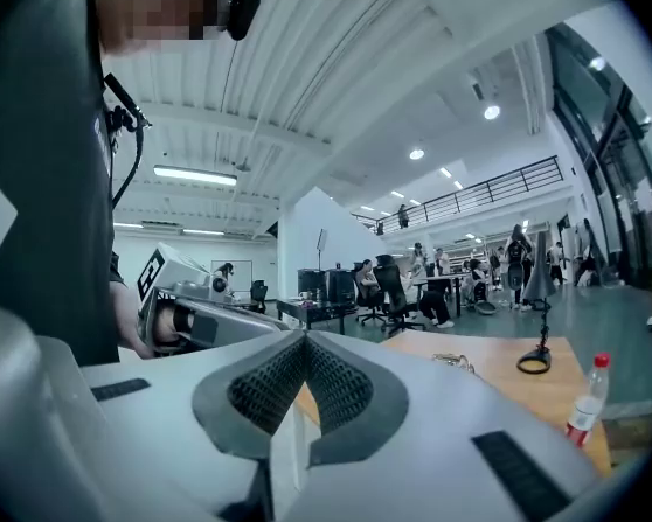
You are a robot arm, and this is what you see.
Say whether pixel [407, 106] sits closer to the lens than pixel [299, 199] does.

yes

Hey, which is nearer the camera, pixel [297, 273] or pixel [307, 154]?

pixel [307, 154]

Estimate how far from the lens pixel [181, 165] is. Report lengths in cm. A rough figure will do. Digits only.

199

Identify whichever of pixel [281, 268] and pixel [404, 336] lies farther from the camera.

pixel [281, 268]

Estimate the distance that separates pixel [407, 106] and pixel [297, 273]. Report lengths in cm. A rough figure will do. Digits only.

307

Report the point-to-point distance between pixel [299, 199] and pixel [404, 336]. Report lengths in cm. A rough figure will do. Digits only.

294

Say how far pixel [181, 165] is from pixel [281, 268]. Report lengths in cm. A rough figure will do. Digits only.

252

